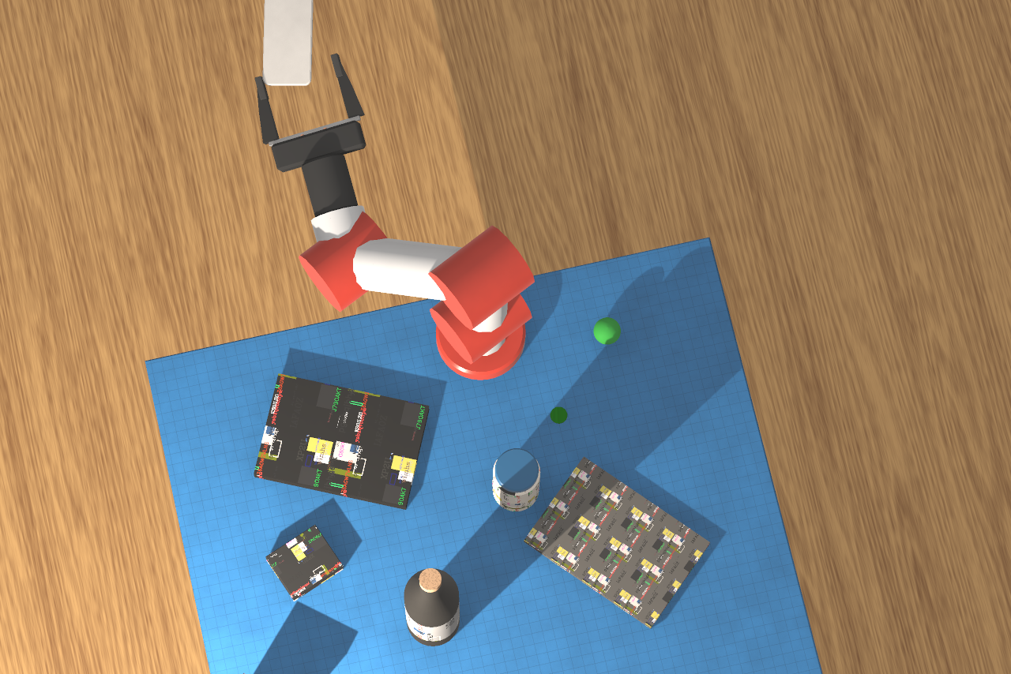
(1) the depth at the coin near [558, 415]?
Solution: 479 centimeters
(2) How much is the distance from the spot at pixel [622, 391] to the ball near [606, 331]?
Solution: 9 centimeters
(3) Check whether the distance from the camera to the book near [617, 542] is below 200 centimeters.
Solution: No
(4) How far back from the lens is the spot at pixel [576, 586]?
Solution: 472 centimeters
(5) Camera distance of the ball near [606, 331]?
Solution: 478 centimeters
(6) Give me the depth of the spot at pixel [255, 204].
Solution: 580 centimeters
